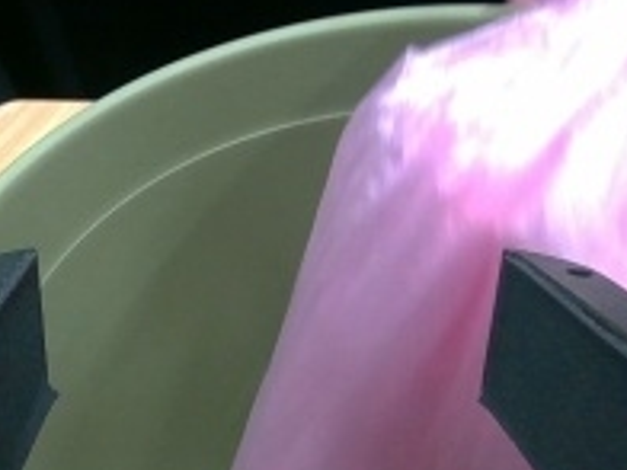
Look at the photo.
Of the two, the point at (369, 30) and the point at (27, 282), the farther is the point at (369, 30).
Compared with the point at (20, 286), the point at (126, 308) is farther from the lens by 134 mm.
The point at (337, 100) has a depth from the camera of 238 mm.
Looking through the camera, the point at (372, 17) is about 228 mm away.
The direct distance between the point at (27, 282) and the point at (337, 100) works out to 163 mm.
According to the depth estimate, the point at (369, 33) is 227 mm from the camera.
